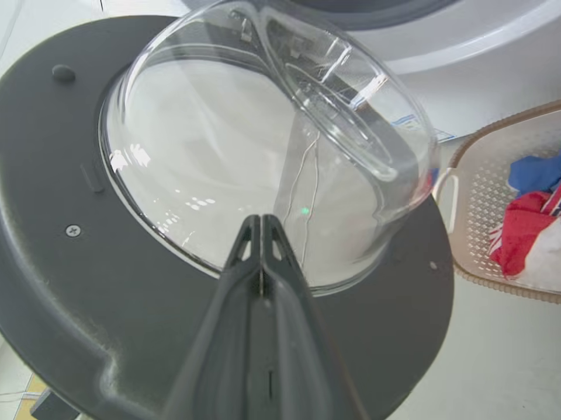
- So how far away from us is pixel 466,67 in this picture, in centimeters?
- around 41.2 cm
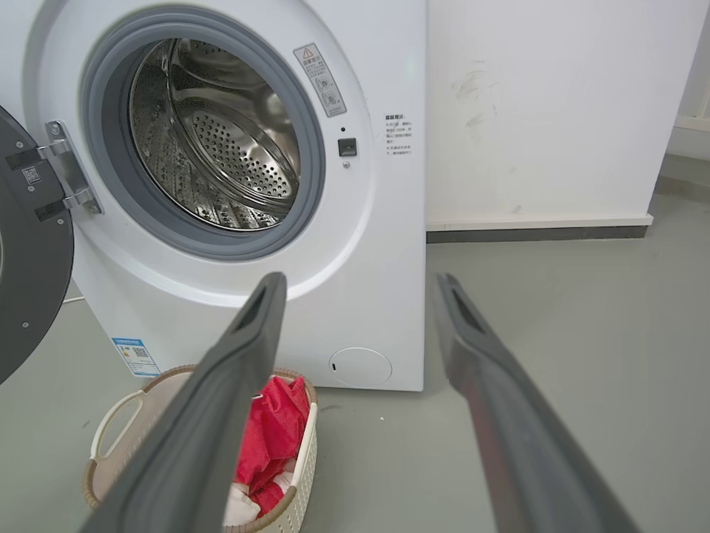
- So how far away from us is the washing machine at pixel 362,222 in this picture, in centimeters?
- around 50.6 cm
